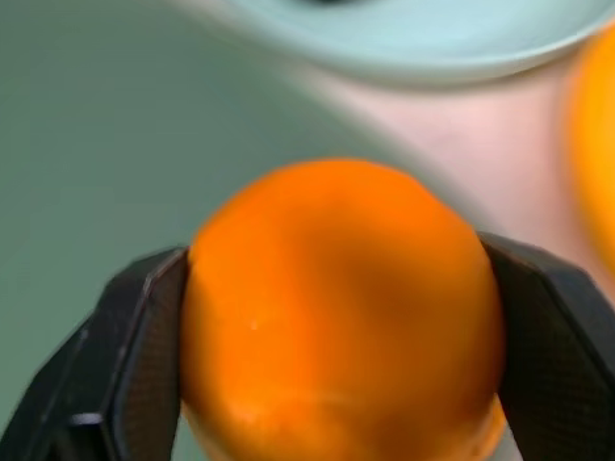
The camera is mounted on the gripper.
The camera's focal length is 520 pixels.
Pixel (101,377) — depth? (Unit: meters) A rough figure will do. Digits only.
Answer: 0.06
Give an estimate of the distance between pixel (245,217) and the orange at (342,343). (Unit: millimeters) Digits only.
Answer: 28
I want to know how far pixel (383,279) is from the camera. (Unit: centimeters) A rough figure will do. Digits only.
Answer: 8
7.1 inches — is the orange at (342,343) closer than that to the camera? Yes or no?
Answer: Yes
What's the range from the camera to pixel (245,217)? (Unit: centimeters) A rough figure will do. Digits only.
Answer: 9
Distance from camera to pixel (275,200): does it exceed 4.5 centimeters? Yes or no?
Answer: Yes
